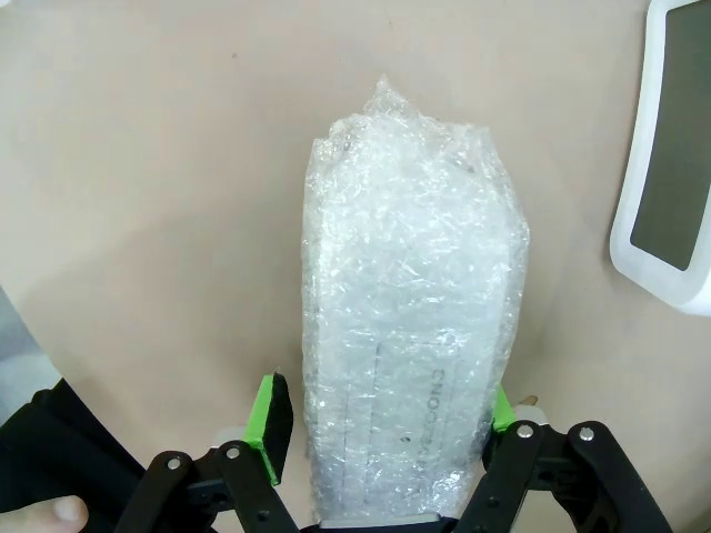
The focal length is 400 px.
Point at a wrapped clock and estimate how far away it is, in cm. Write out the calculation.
Position in the image: (411, 289)
Edge pixels: (302, 303), (520, 303)
Apparent size = 520 − 302 = 218 px
Actual size ≈ 5.5 cm
Distance = focal length × actual size / apparent size = 400 × 5.5 / 218 = 10.1 cm
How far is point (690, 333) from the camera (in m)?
0.171
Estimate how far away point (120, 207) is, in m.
0.176
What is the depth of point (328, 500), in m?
0.114
